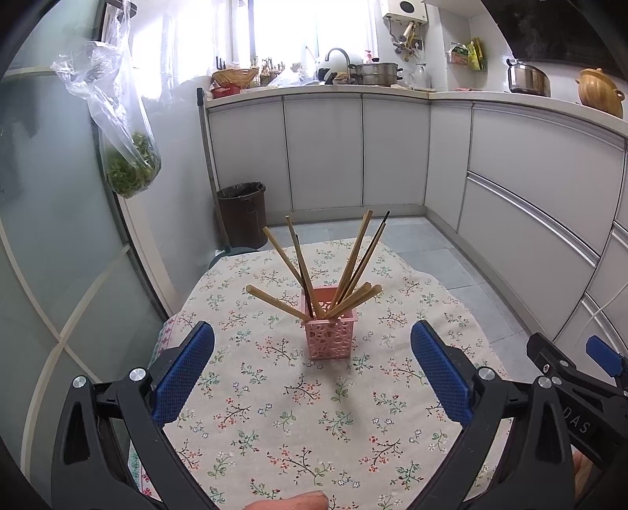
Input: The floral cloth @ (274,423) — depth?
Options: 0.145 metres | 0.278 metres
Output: 0.278 metres
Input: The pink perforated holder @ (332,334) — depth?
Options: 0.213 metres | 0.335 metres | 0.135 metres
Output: 0.335 metres
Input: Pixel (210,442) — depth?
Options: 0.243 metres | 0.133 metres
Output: 0.243 metres
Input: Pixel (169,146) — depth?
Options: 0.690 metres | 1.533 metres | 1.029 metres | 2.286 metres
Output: 0.690 metres
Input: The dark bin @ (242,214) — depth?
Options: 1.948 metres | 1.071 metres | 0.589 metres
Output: 1.071 metres
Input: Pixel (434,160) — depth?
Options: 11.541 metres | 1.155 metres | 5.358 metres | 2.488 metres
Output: 1.155 metres
